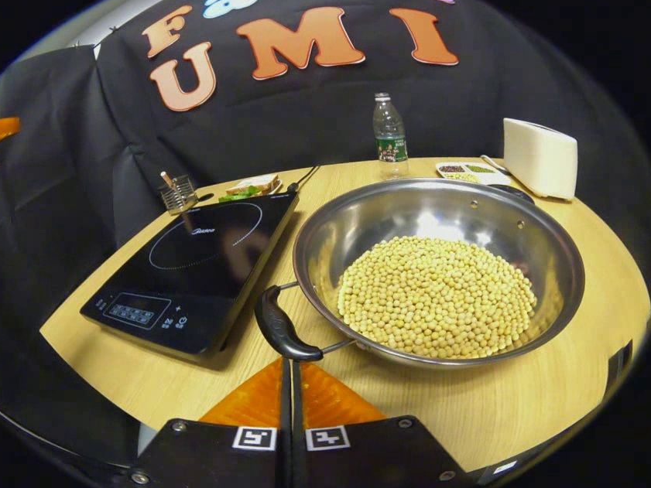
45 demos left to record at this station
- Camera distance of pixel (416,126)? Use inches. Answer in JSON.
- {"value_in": 24.7}
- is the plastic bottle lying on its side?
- No, it's upright.
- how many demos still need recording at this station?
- There are 45 demos left to record.
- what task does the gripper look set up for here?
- It looks set up to handle the metal pan by its black handle, possibly to move it or toss what's inside.
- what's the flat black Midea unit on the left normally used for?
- It's a cooktop, used for heating pots and pans.
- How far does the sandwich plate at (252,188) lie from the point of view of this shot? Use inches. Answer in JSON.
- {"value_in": 18.8}
